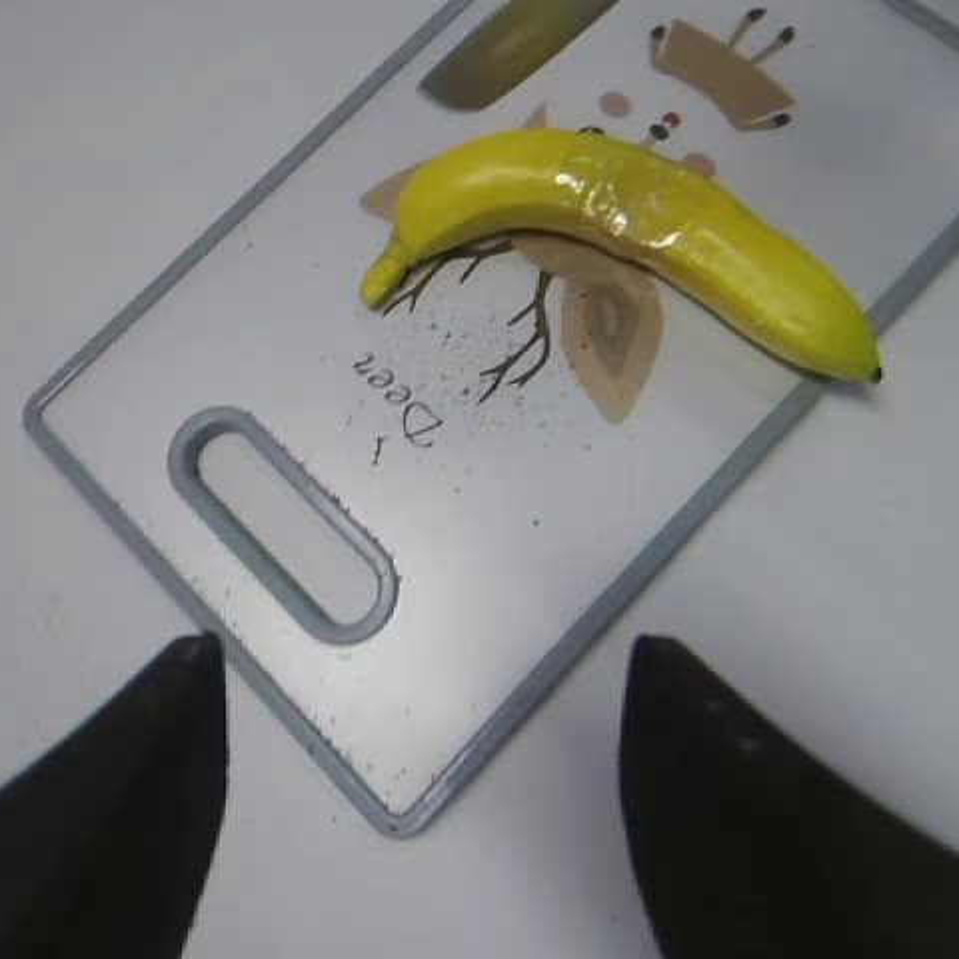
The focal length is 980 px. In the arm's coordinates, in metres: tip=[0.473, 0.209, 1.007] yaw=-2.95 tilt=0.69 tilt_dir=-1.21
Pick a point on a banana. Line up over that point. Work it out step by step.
Banana: at (592, 188)
Where the gripper would land: (505, 756)
Gap right in the picture ~ 0.037 m
Gap up in the picture ~ 0.192 m
Picture right, in the arm's axes = (cos(yaw), sin(yaw)) = (cos(-2.95), sin(-2.95)) = (-0.982, -0.190)
Picture up, in the arm's axes = (-sin(yaw), cos(yaw)) = (0.190, -0.982)
Move = gap right * picture right + gap up * picture up = 0.037 * (-0.982, -0.190) + 0.192 * (0.190, -0.982) = (0.000, -0.196) m
New position = tip + move = (0.473, 0.209) + (0.000, -0.196) = (0.473, 0.013) m
Length of the move = sqrt(0.000**2 + (-0.196)**2) = 0.196 m
Lined up before moving (within 0.02 m)? 0.196 >= 0.02, so no
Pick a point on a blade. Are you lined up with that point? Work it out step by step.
Blade: at (516, 40)
Where the gripper would land: (505, 756)
Gap right in the picture ~ 0.012 m
Gap up in the picture ~ 0.282 m
Picture right, in the arm's axes = (cos(yaw), sin(yaw)) = (cos(-2.95), sin(-2.95)) = (-0.982, -0.190)
Picture up, in the arm's axes = (-sin(yaw), cos(yaw)) = (0.190, -0.982)
Move = gap right * picture right + gap up * picture up = 0.012 * (-0.982, -0.190) + 0.282 * (0.190, -0.982) = (0.042, -0.279) m
New position = tip + move = (0.473, 0.209) + (0.042, -0.279) = (0.515, -0.070) m
Length of the move = sqrt(0.042**2 + (-0.279)**2) = 0.282 m
Lined up (within 0.02 m)? 0.282 >= 0.02, so no
